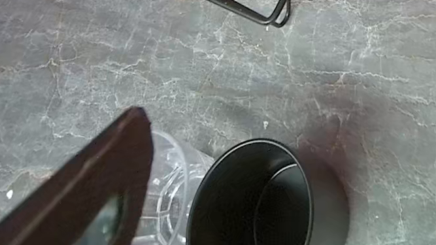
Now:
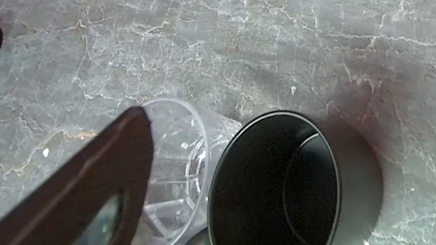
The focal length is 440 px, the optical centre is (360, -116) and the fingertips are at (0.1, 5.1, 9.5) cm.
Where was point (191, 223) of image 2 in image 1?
out of view
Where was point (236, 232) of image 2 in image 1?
out of view
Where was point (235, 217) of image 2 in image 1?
[211, 244]
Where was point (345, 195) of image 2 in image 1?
[316, 220]
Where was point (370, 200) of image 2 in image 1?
[338, 228]
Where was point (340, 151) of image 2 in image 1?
[313, 179]
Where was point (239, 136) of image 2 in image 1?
[216, 167]
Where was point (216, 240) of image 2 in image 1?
out of view
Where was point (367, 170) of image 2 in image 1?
[335, 199]
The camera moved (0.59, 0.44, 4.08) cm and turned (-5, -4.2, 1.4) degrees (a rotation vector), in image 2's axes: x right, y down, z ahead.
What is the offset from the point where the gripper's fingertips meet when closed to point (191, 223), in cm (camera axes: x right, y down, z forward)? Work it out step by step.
Match in image 1: out of view, so can't triangulate
Depth ≈ 27.5 cm
Right of the camera ≈ -10.6 cm
Down from the camera ≈ 19.8 cm
Offset = (right, down, depth) − fingertips = (-10.6, 19.8, 27.5) − (0.1, 5.1, 9.5) = (-10.7, 14.7, 18.0) cm
Would closing now pinch that exact spot? no
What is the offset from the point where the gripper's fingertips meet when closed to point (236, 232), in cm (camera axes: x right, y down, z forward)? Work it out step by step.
Match in image 1: out of view, so can't triangulate
Depth ≈ 26.3 cm
Right of the camera ≈ -7.4 cm
Down from the camera ≈ 19.5 cm
Offset = (right, down, depth) − fingertips = (-7.4, 19.5, 26.3) − (0.1, 5.1, 9.5) = (-7.5, 14.4, 16.8) cm
Would closing now pinch that exact spot? no
